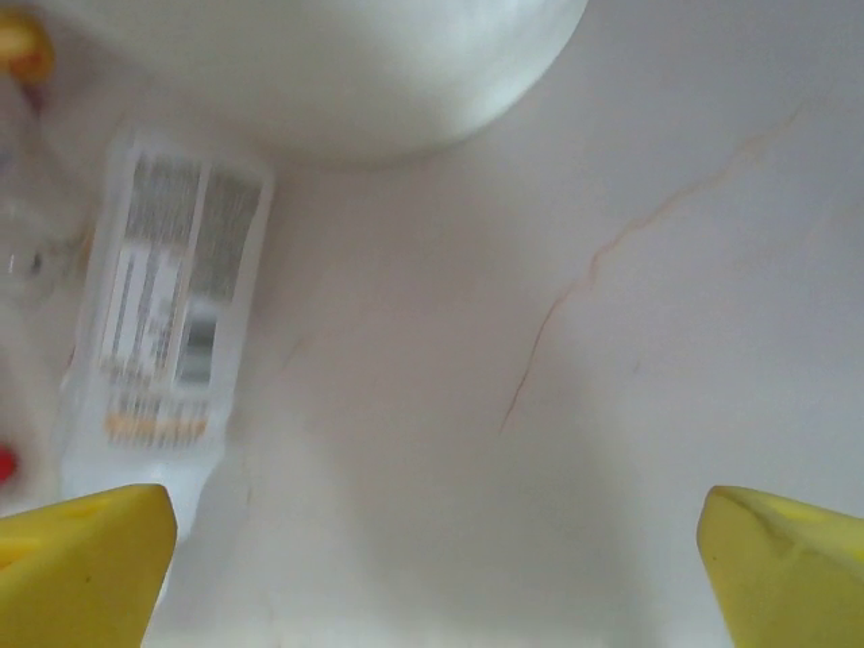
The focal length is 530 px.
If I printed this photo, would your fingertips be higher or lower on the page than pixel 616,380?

lower

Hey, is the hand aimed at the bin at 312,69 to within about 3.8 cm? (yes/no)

no

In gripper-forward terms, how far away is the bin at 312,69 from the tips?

~4.8 in

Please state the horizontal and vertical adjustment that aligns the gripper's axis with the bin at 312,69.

left 1.6 in; up 2.7 in

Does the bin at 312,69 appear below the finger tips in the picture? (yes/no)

no

